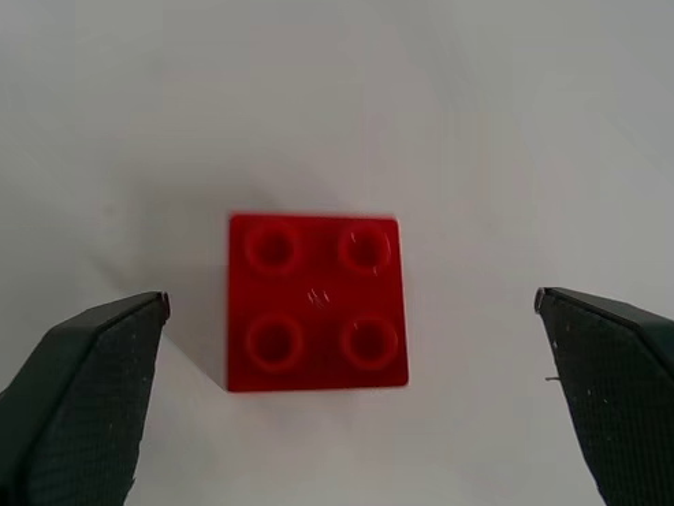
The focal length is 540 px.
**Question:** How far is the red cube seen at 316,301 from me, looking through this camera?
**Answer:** 0.099 metres

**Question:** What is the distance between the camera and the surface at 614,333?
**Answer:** 0.079 metres

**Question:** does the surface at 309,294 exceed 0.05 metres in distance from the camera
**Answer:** yes

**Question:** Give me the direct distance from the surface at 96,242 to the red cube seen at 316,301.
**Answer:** 0.055 metres

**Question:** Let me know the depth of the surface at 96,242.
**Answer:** 0.120 metres

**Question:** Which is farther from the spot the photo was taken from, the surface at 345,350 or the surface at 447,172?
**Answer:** the surface at 447,172

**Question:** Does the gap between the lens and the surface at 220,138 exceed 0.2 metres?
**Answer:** no

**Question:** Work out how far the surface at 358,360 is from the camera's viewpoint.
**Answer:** 0.096 metres

